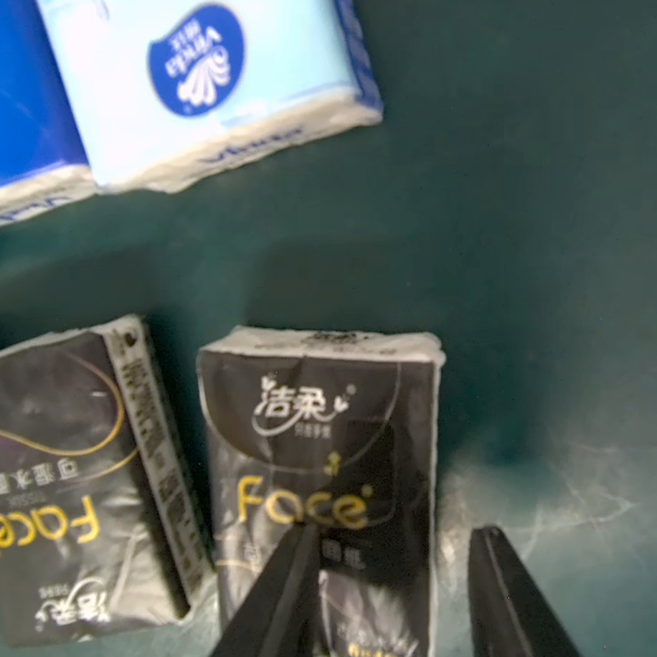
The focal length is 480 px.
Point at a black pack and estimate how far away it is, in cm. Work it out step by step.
Location: (320, 406)
Edge pixels: (212, 493), (433, 502)
Size in pixels = √((433 - 212)² + (502 - 493)²) = 221 px
Physical size ≈ 4.4 cm
Distance = focal length × physical size / size in pixels = 480 × 4.4 / 221 = 9.6 cm
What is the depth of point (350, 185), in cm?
10.9
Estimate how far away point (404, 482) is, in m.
0.090
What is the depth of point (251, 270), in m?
0.113
